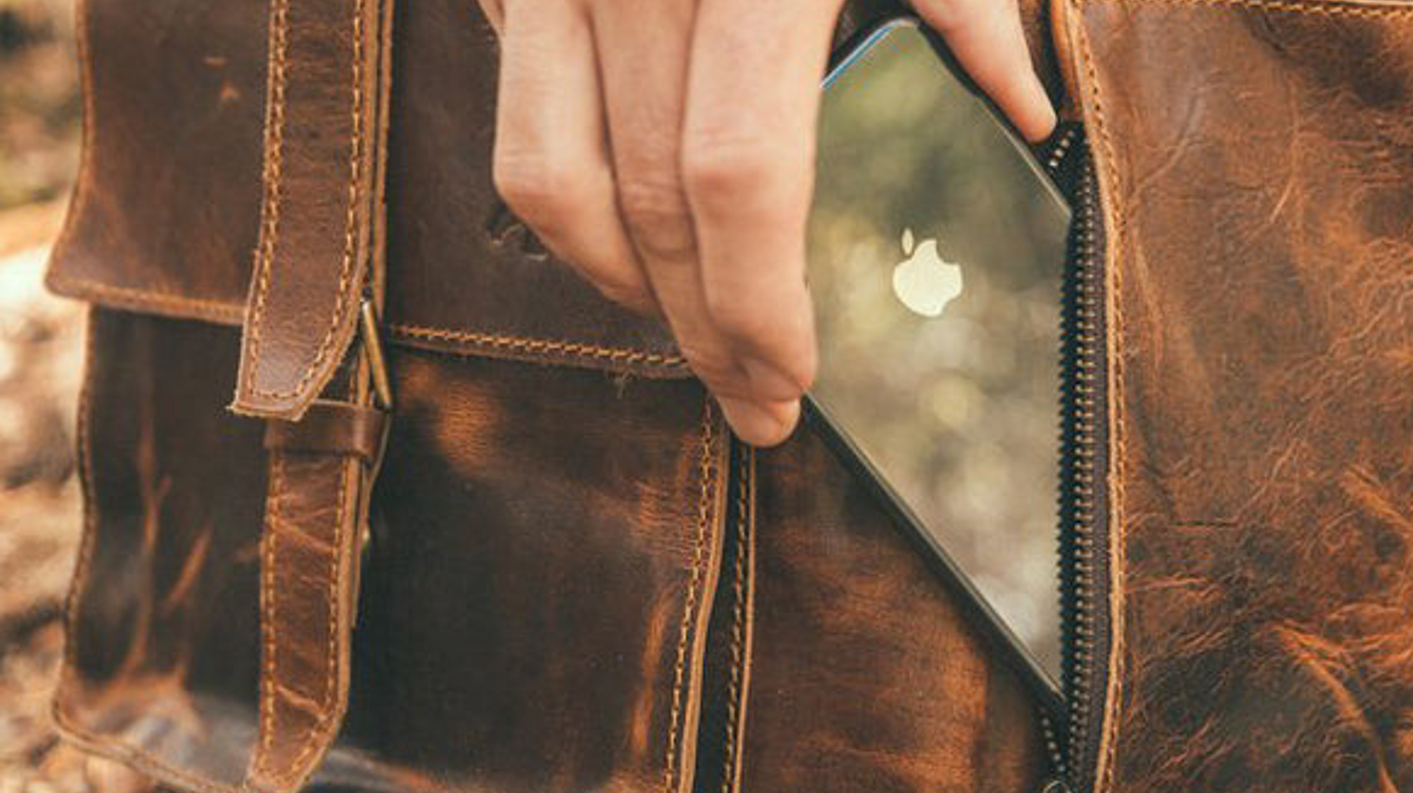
[request] What is the length of the black smartphone at column 944, row 324 at its widest or tallest, whichever is longer?
(A) 15 centimeters (B) 37 centimeters (C) 60 centimeters (D) 24 centimeters
[reply] (A) 15 centimeters
[request] I'd like the distance from the camera to the black smartphone at column 944, row 324.
(A) 75 centimeters (B) 37 centimeters (C) 53 centimeters
[reply] (C) 53 centimeters
